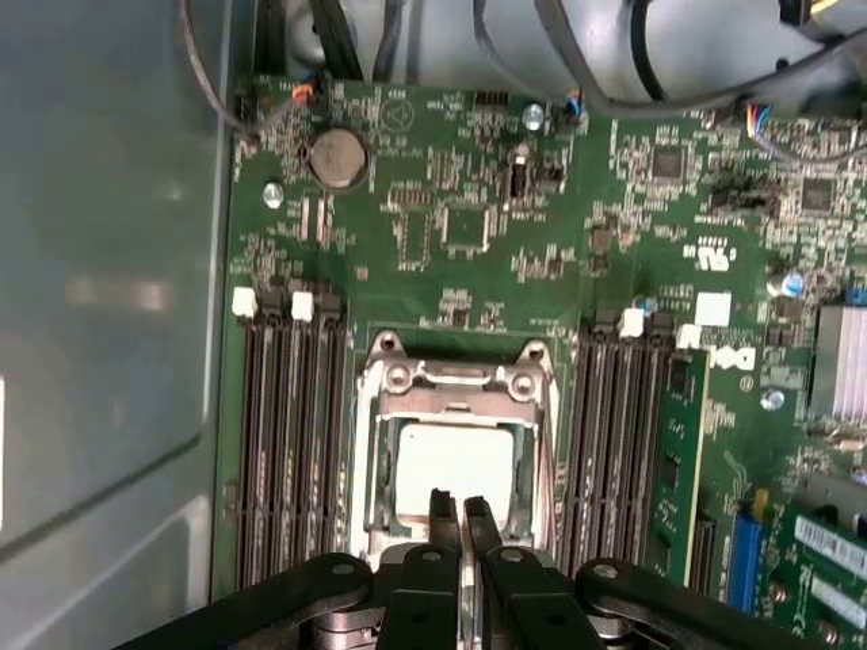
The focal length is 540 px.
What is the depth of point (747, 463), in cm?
21.1
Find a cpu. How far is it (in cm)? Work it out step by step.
Pixel: (454, 462)
Opposite edges: (396, 473), (512, 476)
Span in the image = sqrt((512 - 396)^2 + (476 - 473)^2) = 116 px
Actual span: about 4.4 cm
Depth = focal length * actual span / span in the image = 540 * 4.4 / 116 = 20.5 cm
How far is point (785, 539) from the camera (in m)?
0.188
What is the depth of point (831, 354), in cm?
20.0
